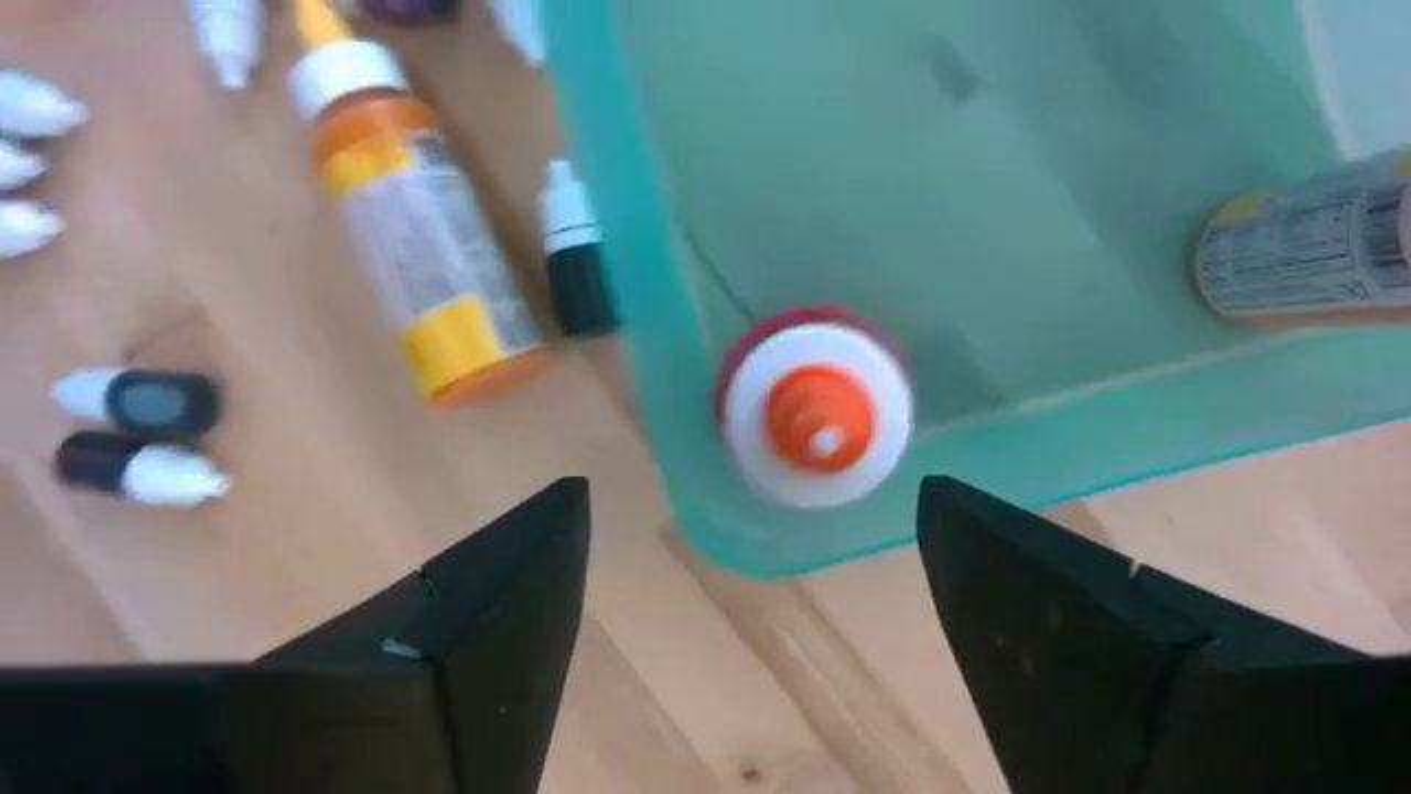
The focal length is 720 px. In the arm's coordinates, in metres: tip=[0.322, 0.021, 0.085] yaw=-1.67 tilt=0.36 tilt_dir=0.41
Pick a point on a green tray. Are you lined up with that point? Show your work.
Green tray: at (664, 420)
Spot straight below the gripper: (771, 516)
Offset right in the image ~ -0.038 m
Offset up in the image ~ 0.006 m
Image right, in the arm's axes = (cos(yaw), sin(yaw)) = (cos(-1.67), sin(-1.67)) = (-0.099, -0.995)
Image up, in the arm's axes = (-sin(yaw), cos(yaw)) = (0.995, -0.099)
Move = offset right * image right + offset up * image up = -0.038 * (-0.099, -0.995) + 0.006 * (0.995, -0.099) = (0.010, 0.037) m
New position = tip + move = (0.322, 0.021) + (0.010, 0.037) = (0.332, 0.058) m
Length of the move = sqrt(0.010**2 + 0.037**2) = 0.038 m
Lined up (within 0.02 m)? 0.038 >= 0.02, so no
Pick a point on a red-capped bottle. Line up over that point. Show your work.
Red-capped bottle: at (814, 409)
Spot straight below the gripper: (771, 516)
Offset right in the image ~ 0.006 m
Offset up in the image ~ 0.017 m
Image right, in the arm's axes = (cos(yaw), sin(yaw)) = (cos(-1.67), sin(-1.67)) = (-0.099, -0.995)
Image up, in the arm's axes = (-sin(yaw), cos(yaw)) = (0.995, -0.099)
Move = offset right * image right + offset up * image up = 0.006 * (-0.099, -0.995) + 0.017 * (0.995, -0.099) = (0.016, -0.008) m
New position = tip + move = (0.322, 0.021) + (0.016, -0.008) = (0.338, 0.013) m
Length of the move = sqrt(0.016**2 + (-0.008)**2) = 0.018 m
Lined up to begin with (within 0.02 m)? 0.018 < 0.02, so yes
